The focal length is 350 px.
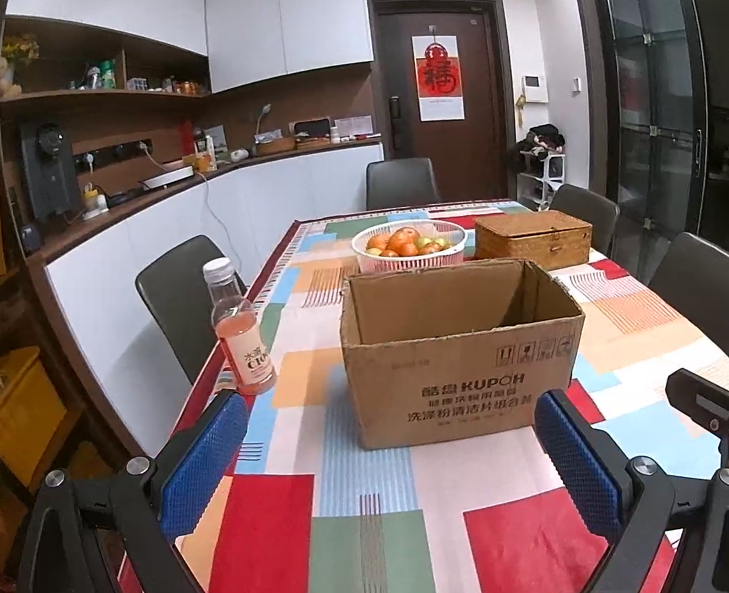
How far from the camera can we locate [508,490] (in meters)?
0.29

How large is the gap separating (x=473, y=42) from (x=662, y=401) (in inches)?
105.46

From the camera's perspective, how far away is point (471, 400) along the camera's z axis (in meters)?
0.33

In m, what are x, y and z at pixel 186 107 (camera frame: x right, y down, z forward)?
(-1.261, -1.292, 1.944)

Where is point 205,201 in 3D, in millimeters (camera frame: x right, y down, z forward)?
(-786, -460, 1551)

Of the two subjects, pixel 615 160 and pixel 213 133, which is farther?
pixel 213 133

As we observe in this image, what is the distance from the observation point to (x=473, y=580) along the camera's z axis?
0.21 m

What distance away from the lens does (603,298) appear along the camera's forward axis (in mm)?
564

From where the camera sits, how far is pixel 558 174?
202.1 cm

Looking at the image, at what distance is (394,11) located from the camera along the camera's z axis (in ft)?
6.23

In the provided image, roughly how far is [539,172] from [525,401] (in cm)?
222.7

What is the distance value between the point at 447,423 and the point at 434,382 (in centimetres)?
6.5

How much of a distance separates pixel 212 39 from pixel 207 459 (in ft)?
7.96

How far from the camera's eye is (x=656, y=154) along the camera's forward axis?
1196 millimetres

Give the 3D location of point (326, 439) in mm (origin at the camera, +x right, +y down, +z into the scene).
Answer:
(-47, 171, 396)

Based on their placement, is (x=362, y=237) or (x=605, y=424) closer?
(x=605, y=424)

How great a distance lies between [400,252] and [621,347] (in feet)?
1.50

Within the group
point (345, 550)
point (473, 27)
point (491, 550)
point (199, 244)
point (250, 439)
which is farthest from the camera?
point (473, 27)

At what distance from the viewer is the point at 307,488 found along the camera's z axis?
0.33m

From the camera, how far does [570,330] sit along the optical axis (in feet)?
0.94

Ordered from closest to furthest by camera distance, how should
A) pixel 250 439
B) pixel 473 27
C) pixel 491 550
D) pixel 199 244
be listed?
pixel 491 550 < pixel 250 439 < pixel 199 244 < pixel 473 27

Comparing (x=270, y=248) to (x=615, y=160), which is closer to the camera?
(x=615, y=160)

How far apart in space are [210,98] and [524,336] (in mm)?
2429
